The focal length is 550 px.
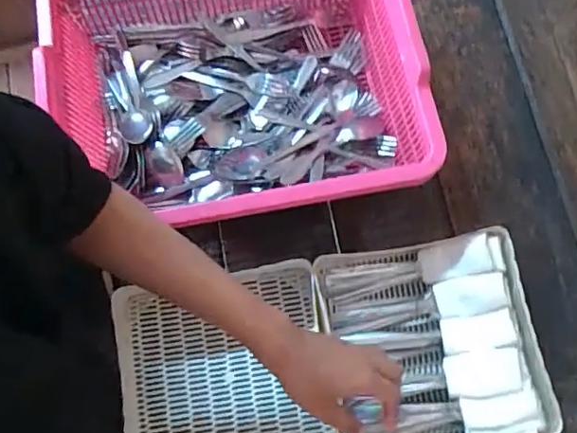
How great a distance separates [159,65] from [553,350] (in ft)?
1.822

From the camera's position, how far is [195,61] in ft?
2.147

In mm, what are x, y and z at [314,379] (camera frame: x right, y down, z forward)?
(21, 136, 460)

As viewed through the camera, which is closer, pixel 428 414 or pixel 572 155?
pixel 428 414

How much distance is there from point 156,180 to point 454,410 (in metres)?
0.410

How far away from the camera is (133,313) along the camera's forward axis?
1.982 ft

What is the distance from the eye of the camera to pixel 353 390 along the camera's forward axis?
46.6 cm

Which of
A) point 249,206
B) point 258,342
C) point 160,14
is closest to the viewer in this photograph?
point 258,342

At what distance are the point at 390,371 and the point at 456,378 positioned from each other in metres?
0.116

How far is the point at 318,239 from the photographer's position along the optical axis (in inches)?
25.10

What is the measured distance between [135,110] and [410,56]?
31.7 cm

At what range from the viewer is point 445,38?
699mm

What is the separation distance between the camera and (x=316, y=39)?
67.2 centimetres

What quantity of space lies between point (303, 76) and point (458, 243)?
0.267m

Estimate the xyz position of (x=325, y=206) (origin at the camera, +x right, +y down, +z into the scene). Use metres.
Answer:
(0.043, -0.012, 0.630)

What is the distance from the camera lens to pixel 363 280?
612 mm

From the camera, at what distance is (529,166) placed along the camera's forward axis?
0.664m

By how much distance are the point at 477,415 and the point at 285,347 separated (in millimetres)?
231

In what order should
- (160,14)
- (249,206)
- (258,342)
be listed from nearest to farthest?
(258,342), (249,206), (160,14)

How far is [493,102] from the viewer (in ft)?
2.260

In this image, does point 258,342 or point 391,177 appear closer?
point 258,342

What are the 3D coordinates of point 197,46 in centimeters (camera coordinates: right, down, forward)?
(-11.0, -20.4, 65.3)

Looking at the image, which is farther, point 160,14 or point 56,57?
point 160,14
